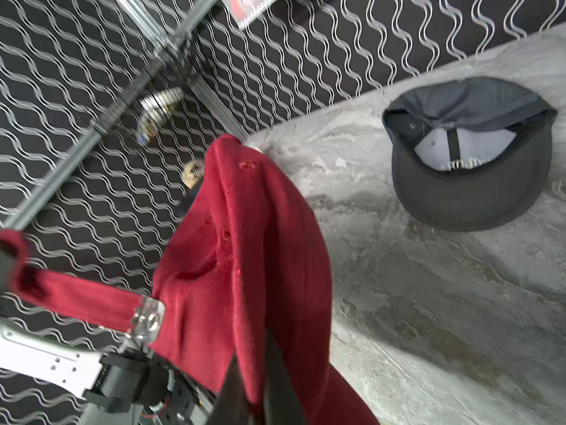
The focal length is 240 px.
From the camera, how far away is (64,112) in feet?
1.835

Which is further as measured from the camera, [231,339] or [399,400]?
[399,400]

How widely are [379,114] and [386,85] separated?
0.113 metres

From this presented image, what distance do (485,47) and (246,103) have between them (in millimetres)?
641

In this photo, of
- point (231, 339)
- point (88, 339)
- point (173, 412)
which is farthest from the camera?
point (88, 339)

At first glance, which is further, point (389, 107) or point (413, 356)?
point (389, 107)

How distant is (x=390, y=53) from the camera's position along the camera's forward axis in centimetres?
56.7

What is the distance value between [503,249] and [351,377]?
0.235m

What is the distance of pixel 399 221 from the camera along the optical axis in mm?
405

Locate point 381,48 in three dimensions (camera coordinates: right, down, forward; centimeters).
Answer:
(22.1, -35.1, 56.5)

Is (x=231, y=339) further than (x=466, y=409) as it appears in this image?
No

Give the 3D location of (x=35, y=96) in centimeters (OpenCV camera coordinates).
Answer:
(-61.0, -26.6, 51.6)

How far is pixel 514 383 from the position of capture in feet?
0.833

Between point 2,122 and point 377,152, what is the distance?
2.762 ft

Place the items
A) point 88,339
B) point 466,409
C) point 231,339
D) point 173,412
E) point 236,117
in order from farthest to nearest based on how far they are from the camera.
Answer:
1. point 236,117
2. point 88,339
3. point 173,412
4. point 466,409
5. point 231,339

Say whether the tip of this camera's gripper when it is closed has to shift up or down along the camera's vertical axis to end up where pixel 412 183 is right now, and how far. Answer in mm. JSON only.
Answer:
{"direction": "up", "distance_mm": 90}

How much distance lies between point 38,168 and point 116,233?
0.235 m

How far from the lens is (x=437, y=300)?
0.321 metres

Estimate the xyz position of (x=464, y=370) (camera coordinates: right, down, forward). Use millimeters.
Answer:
(189, 155, 275)

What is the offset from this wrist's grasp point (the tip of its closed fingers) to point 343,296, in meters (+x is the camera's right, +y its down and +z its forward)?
(0.102, 0.073, 0.291)

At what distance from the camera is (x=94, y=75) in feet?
1.999

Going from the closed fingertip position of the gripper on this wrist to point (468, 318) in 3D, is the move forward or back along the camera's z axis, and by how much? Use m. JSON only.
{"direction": "forward", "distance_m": 0.201}

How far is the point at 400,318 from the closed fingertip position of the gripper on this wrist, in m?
0.295

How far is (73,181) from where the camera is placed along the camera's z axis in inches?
22.75

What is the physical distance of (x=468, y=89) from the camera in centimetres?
40.3

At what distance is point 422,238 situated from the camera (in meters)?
0.372

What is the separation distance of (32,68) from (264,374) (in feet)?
2.755
